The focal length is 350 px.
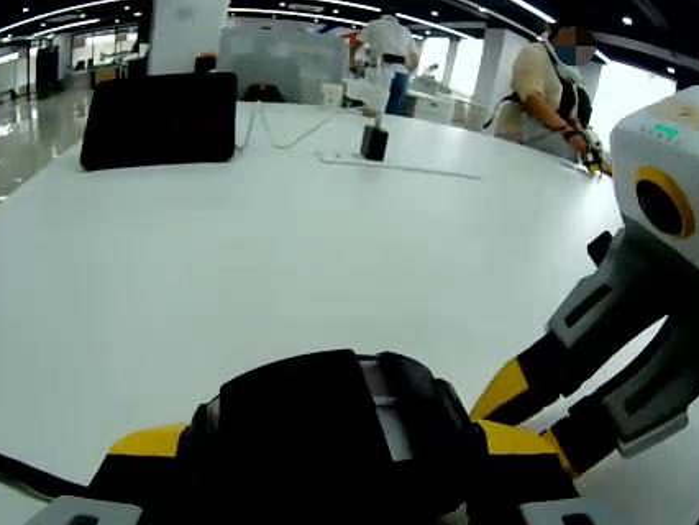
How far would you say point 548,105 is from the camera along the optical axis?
1.231 metres

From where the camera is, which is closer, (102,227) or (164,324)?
(164,324)

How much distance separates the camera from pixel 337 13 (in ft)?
16.419

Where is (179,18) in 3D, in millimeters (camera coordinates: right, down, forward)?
(-2197, -3208, 3295)

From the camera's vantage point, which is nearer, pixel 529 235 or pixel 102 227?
pixel 102 227

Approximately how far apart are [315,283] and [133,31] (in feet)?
18.972

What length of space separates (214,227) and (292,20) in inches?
256.06

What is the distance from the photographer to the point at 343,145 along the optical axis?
0.631m

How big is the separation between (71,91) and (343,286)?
5.863 m

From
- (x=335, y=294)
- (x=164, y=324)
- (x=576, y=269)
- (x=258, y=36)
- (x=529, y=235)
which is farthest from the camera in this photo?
(x=258, y=36)

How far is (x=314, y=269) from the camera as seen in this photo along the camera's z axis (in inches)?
10.94

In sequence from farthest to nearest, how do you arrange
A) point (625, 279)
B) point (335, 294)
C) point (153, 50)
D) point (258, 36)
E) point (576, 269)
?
point (153, 50)
point (258, 36)
point (576, 269)
point (335, 294)
point (625, 279)

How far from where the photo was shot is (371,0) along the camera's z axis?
183.60 inches

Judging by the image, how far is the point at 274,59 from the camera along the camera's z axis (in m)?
1.085

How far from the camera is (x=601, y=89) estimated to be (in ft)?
12.905

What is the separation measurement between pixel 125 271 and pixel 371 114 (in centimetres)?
91.1

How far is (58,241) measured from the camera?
0.791ft

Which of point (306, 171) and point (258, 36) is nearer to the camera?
point (306, 171)

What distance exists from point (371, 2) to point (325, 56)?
5145 millimetres

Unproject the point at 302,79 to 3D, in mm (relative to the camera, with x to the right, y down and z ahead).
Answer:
(-167, -669, 1132)

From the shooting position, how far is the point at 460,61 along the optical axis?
5122mm

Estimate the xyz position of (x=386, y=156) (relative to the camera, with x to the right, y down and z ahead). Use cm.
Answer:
(6.8, -19.3, 61.0)

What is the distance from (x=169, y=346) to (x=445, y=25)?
6674 millimetres
